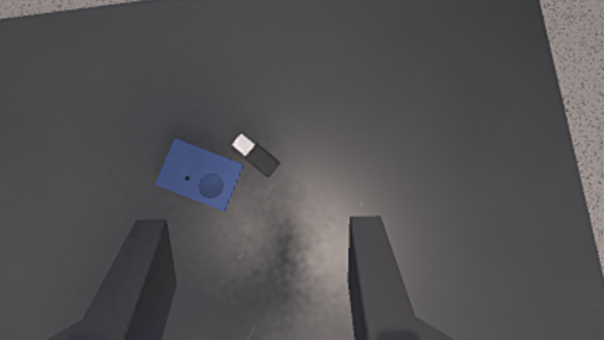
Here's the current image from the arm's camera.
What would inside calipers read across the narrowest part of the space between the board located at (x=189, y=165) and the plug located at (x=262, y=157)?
0.4 centimeters
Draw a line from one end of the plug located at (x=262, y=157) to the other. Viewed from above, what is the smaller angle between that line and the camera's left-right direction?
39 deg
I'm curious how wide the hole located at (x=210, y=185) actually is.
2.1 centimeters
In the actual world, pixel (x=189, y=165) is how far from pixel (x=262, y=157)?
6.1 centimeters
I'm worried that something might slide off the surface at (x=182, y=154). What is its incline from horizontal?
0 deg
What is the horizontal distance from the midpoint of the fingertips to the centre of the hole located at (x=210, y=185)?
6.5 centimeters
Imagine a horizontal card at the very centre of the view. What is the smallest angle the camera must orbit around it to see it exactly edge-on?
84 deg
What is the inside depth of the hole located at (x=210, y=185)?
0.6 centimeters
